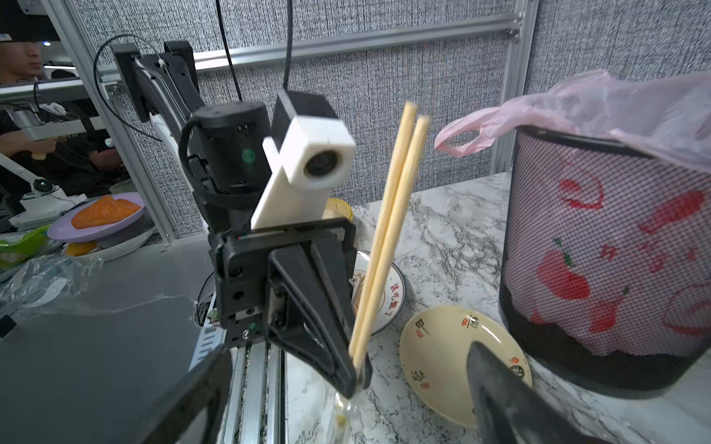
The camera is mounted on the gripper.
- What's the range from the camera to the spot at (101, 92)?
- The depth is 52.7cm.
- Could you estimate how far the spot at (343, 129) is from the camera?
- 13.4cm.
- The spot at (357, 102) — depth?
- Its depth is about 69.4cm.
- What depth does the camera see the spot at (580, 82) at?
- Estimated at 31.5cm.
- Find how much deeper the spot at (64, 290) is than the spot at (555, 362) in this image.
- The spot at (64, 290) is 21.8cm farther back.
- The spot at (71, 230) — depth?
- About 58.4cm.
